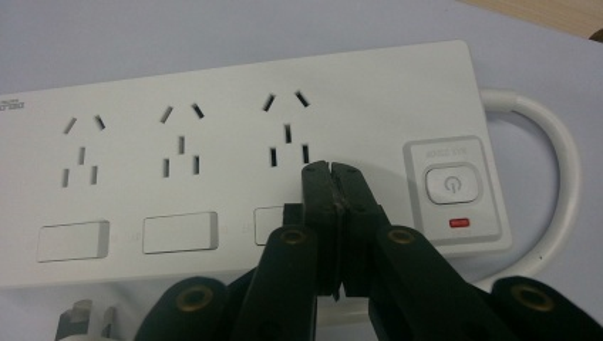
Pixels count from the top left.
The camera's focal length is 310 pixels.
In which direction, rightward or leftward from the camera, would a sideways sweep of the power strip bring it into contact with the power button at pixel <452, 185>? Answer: Rightward
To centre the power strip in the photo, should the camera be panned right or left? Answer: Left
